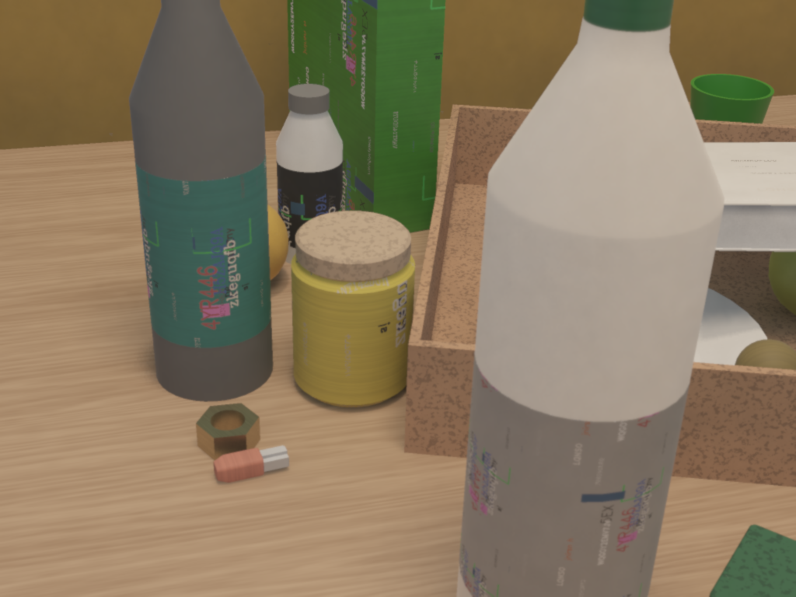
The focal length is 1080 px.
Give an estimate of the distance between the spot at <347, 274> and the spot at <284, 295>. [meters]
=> approx. 0.179 metres
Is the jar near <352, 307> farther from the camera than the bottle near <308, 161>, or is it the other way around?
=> the bottle
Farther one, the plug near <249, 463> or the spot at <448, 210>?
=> the spot at <448, 210>
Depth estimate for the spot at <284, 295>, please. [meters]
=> approx. 0.797 metres
